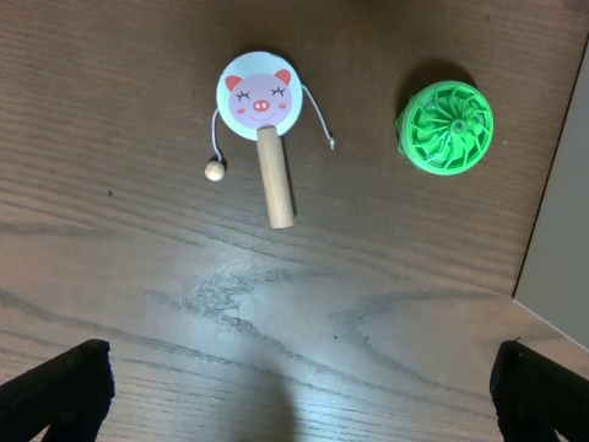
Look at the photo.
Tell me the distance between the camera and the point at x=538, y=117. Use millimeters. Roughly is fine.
245 mm
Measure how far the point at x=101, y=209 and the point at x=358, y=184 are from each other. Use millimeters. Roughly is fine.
162 mm
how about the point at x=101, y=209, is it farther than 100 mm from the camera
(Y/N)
Y
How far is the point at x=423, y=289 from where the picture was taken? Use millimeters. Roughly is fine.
264 mm
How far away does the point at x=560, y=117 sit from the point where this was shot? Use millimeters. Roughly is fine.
245 mm
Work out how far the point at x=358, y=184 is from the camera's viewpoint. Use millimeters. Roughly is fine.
250 mm
